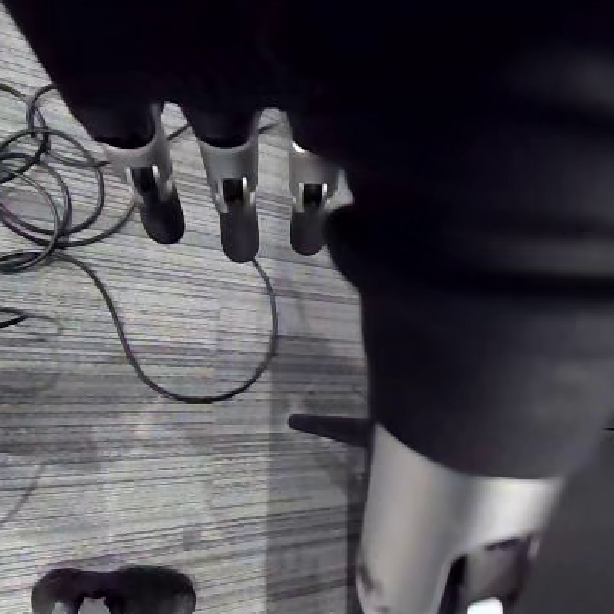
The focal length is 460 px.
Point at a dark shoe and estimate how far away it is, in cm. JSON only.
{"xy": [149, 597], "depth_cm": 58.5}
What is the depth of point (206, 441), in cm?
65.3
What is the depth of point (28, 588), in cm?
54.7
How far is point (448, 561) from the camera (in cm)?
6.6
